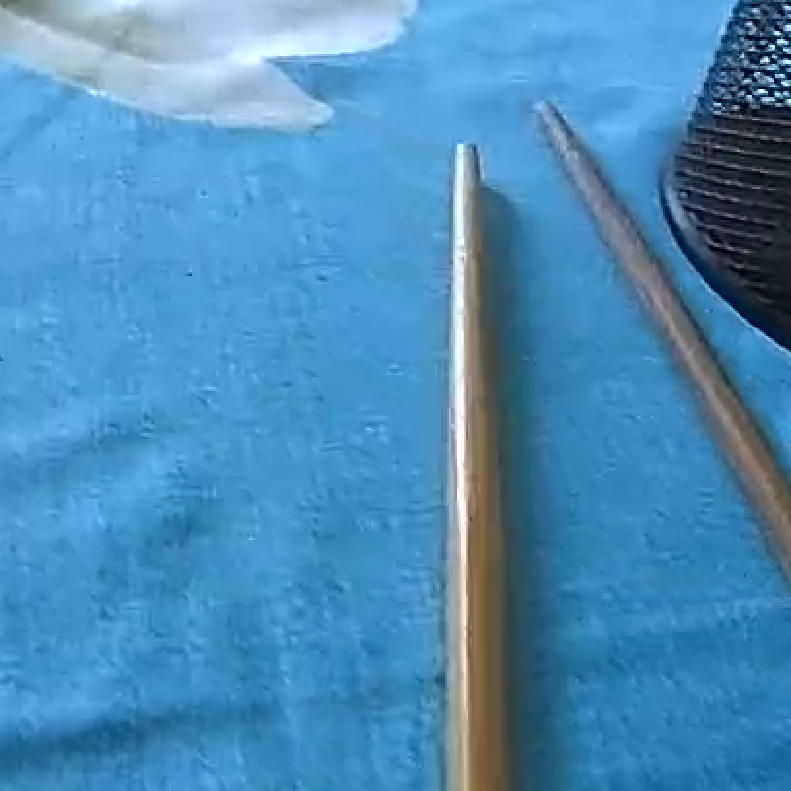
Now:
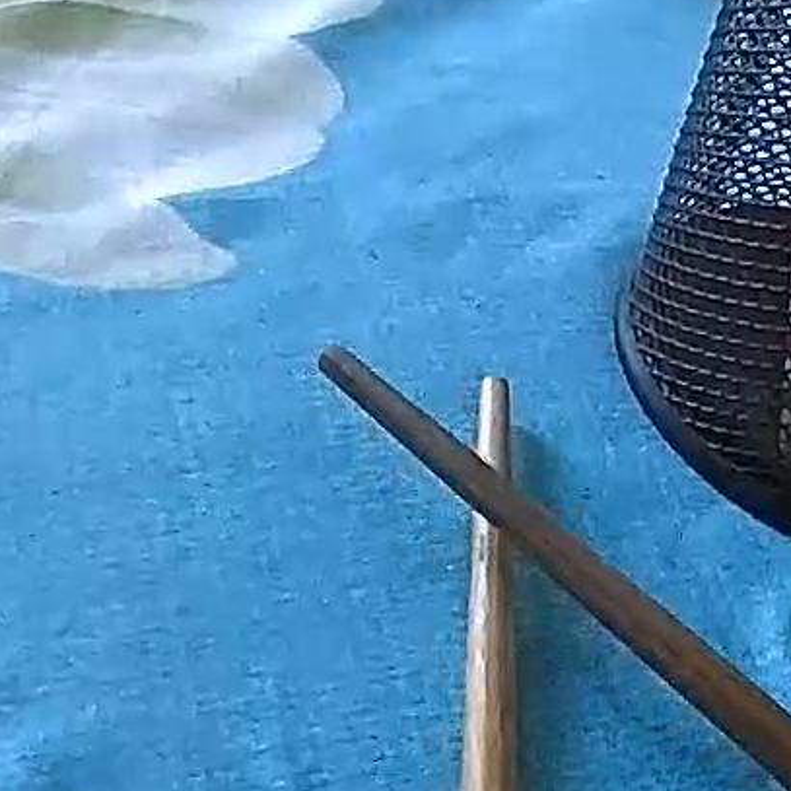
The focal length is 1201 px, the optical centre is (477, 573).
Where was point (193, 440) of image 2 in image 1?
[307, 244]
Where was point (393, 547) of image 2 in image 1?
[482, 338]
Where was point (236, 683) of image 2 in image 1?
[353, 429]
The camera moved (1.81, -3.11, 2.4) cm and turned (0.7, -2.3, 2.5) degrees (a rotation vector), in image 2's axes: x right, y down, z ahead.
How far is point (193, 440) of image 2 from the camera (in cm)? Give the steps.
Same point in image 1: (307, 244)
Lens distortion: too large to triangulate
Estimated depth ≈ 16.6 cm
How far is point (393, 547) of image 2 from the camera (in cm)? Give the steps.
Same point in image 1: (482, 338)
Lens distortion: small
With the camera's turn undone = (482, 338) rotated by (-0.7, 2.3, -2.5) degrees = (520, 352)
Shift in y = 352 - 547 = -195 px
Pixels from centre = 352 - 573 = -221 px
Depth = (focal length × move down - pixels from centre × move ahead) / shift = (1201 × (-3.11) - (-221) × 2.4) / (-195) = (-3735.11 - (-530.4)) / (-195) = -3204.71 / (-195) = 16.4 cm
